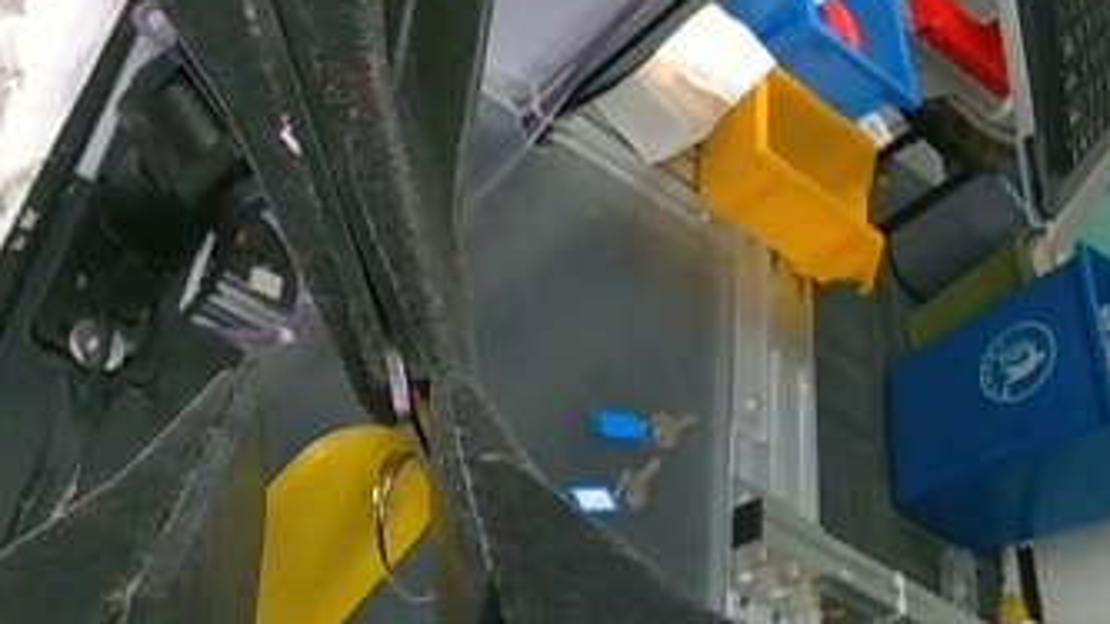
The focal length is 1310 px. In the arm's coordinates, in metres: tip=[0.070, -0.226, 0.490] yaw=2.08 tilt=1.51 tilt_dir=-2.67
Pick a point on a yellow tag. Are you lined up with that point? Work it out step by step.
Yellow tag: at (321, 572)
Where the gripper would land, going straight down: (346, 404)
Error right in the picture ≈ 0.005 m
Error up in the picture ≈ -0.014 m
Picture right, in the arm's axes = (cos(yaw), sin(yaw)) = (cos(2.08), sin(2.08)) = (-0.487, 0.873)
Picture up, in the arm's axes = (-sin(yaw), cos(yaw)) = (-0.873, -0.487)
Move = error right * picture right + error up * picture up = 0.005 * (-0.487, 0.873) + (-0.014) * (-0.873, -0.487) = (0.010, 0.011) m
Target = tip + move = (0.070, -0.226) + (0.010, 0.011) = (0.080, -0.215) m
Length of the move = sqrt(0.010^2 + 0.011^2) = 0.015 m
Lined up (within 0.02 m)? 0.015 < 0.02, so yes
